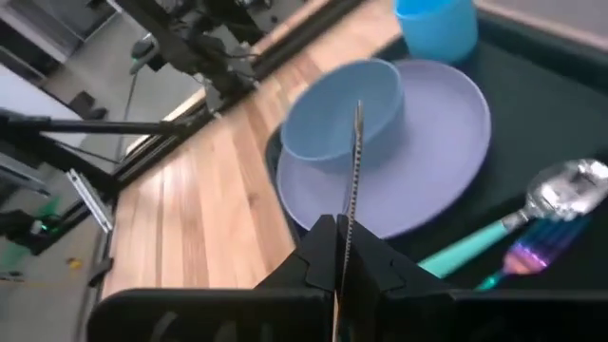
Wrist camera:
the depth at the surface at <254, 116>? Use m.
0.595 meters
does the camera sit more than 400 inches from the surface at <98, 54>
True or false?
false
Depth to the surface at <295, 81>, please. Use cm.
58.7 centimeters
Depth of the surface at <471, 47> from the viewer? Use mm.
382 millimeters
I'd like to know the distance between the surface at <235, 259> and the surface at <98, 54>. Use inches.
215.3 inches
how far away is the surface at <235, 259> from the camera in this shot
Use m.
0.415 meters
